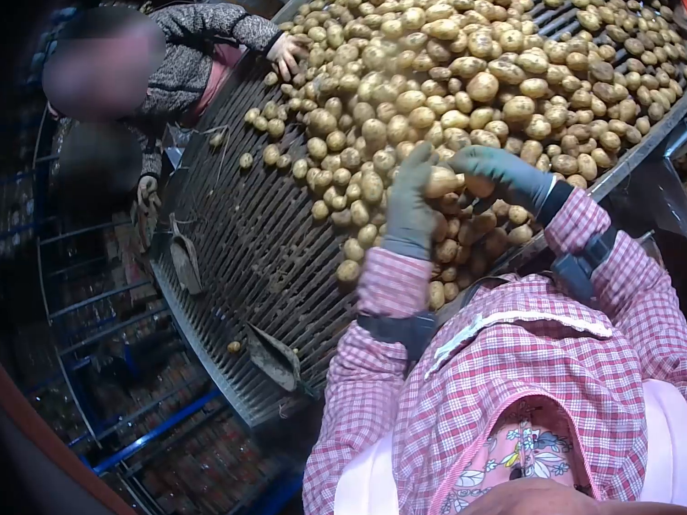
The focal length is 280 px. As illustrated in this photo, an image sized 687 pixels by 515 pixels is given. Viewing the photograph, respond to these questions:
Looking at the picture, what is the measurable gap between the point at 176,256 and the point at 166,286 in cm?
34.6

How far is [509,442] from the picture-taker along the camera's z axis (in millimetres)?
137

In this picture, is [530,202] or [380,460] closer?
[380,460]

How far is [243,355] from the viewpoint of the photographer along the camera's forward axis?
104.4cm

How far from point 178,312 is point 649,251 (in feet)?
6.127

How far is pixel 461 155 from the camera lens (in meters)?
0.379

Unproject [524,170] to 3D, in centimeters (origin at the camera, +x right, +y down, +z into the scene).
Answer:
(23.3, -12.1, 30.4)

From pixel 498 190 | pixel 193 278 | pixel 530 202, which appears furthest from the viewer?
pixel 193 278

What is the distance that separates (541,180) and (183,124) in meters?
1.882

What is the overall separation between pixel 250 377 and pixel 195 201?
73.5cm

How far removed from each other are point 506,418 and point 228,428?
429.7 centimetres

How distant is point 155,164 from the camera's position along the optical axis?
2.842 feet

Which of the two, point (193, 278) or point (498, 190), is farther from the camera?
point (193, 278)

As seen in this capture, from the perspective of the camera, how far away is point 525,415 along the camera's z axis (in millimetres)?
150

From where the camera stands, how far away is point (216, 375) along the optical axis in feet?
3.860

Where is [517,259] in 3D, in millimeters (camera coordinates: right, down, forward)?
(324, 2, 458)

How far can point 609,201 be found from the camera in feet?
2.846

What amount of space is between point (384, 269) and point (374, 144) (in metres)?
0.288

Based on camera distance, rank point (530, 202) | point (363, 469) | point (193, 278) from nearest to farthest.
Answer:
1. point (363, 469)
2. point (530, 202)
3. point (193, 278)

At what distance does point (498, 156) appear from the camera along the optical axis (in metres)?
0.329

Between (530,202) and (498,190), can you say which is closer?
(530,202)

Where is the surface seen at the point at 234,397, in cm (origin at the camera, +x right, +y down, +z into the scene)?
(-55.0, 64.8, 115.8)

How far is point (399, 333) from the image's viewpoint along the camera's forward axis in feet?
1.254
